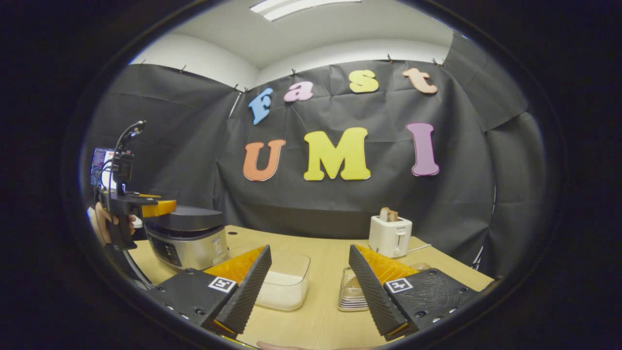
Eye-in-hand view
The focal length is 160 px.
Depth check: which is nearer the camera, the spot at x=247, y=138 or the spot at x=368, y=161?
The spot at x=368, y=161
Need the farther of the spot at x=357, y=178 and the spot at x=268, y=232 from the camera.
The spot at x=268, y=232
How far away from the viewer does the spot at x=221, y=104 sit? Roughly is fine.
About 124 cm
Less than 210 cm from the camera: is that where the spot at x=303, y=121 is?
Yes
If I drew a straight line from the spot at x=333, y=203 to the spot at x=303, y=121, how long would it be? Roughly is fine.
About 61 cm
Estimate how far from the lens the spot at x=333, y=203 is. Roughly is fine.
About 79 cm
